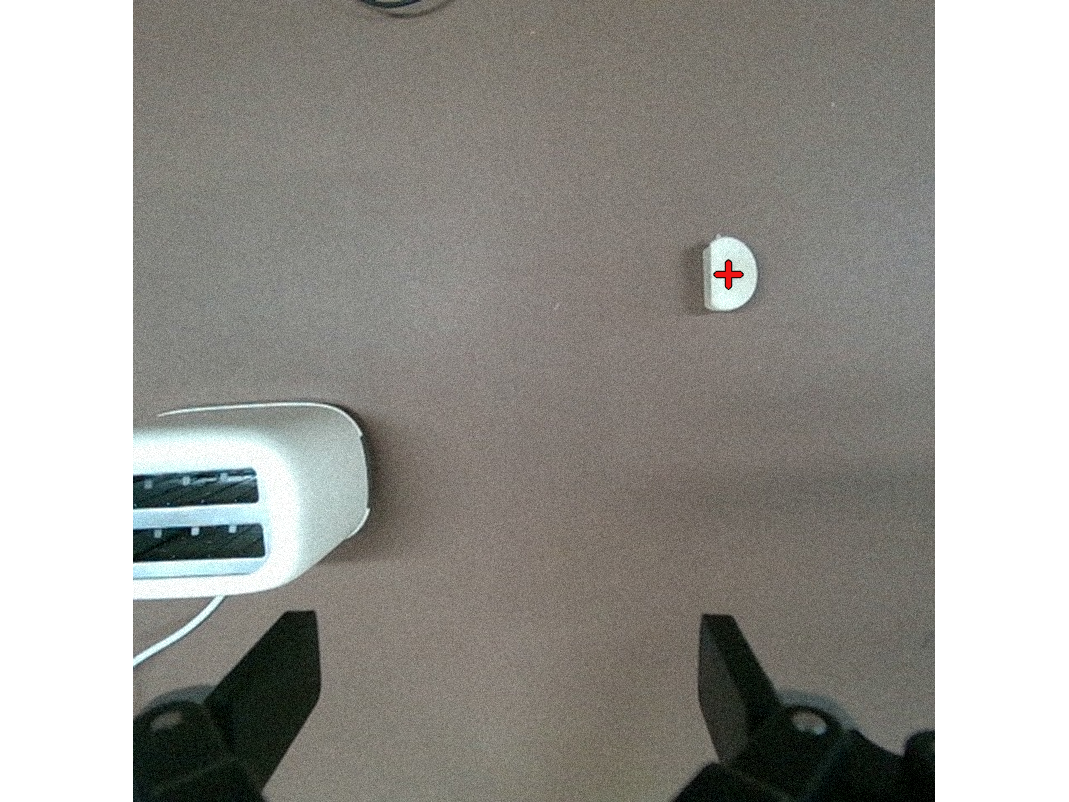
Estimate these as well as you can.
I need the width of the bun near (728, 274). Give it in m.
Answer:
About 0.048 meters
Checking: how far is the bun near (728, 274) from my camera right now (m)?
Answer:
About 0.564 meters
